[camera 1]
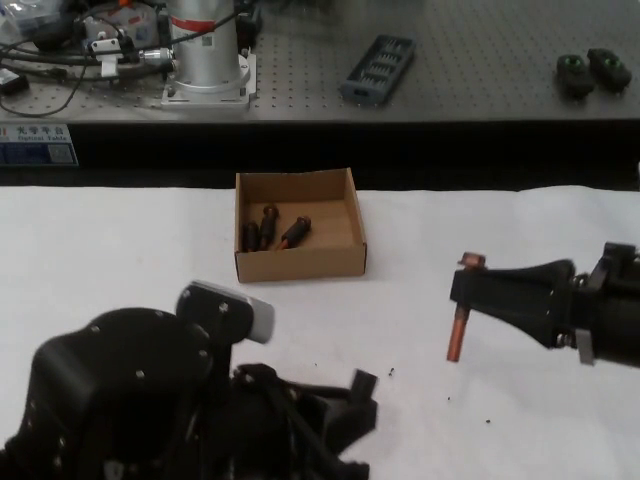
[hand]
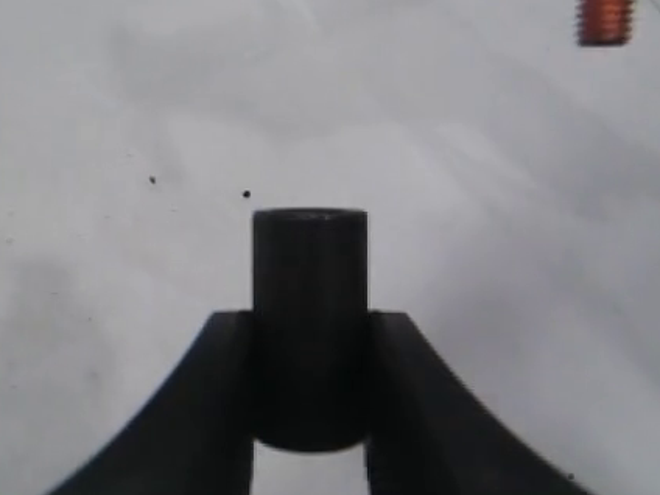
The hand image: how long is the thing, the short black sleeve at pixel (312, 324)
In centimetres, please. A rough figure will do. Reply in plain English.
Best guess, 3 centimetres.

